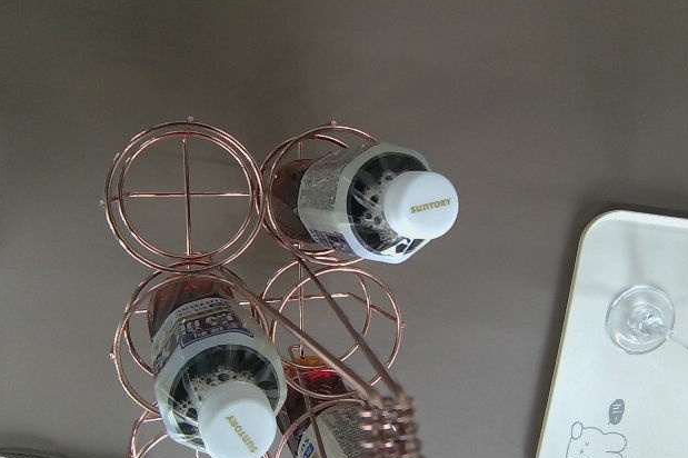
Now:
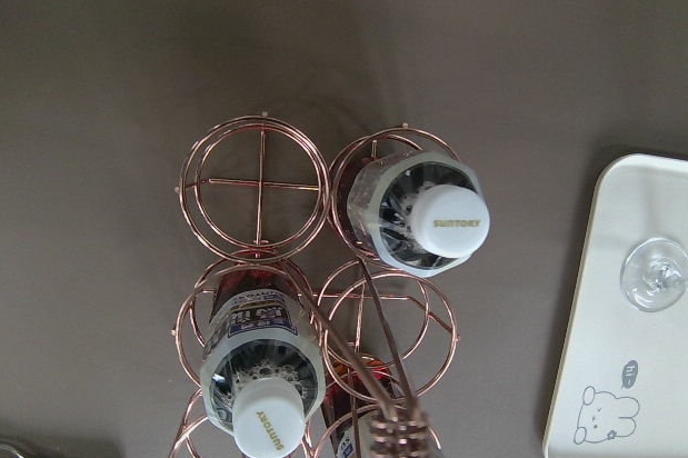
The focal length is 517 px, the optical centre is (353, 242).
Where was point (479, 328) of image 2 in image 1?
[471, 367]
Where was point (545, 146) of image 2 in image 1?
[532, 202]
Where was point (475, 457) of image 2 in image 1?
out of view
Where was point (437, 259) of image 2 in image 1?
moved
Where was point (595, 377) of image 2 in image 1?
[582, 413]
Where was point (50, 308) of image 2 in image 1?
[89, 343]
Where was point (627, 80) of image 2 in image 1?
[610, 141]
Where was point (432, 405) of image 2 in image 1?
[427, 435]
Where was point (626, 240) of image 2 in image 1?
[610, 288]
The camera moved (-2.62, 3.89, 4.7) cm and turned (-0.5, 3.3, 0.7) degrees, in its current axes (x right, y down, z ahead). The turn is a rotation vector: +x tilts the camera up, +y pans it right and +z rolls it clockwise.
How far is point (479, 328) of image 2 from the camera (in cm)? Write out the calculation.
Match in image 1: (471, 367)
Lens distortion: small
Without the rotation = (471, 367) rotated by (0.5, -3.3, -0.7) degrees = (441, 360)
Parallax in x = 441 - 479 = -38 px
Pixels from centre = 441 - 353 = 88 px
Depth = (focal length * move right - pixels from centre * move ahead) / parallax = (517 * (-2.62) - 88 * 4.7) / (-38) = (-1354.54 - 413.6) / (-38) = -1768.14 / (-38) = 46.5 cm
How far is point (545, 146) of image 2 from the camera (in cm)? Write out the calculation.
Match in image 1: (532, 202)
Lens distortion: small
Without the rotation = (532, 202) rotated by (0.5, -3.3, -0.7) degrees = (499, 196)
Parallax in y = 196 - 146 = 50 px
Pixels from centre = 196 - 242 = -46 px
Depth = (focal length * move down - pixels from centre * move ahead) / parallax = (517 * 3.89 - (-46) * 4.7) / 50 = (2011.13 - (-216.2)) / 50 = 2227.33 / 50 = 44.5 cm
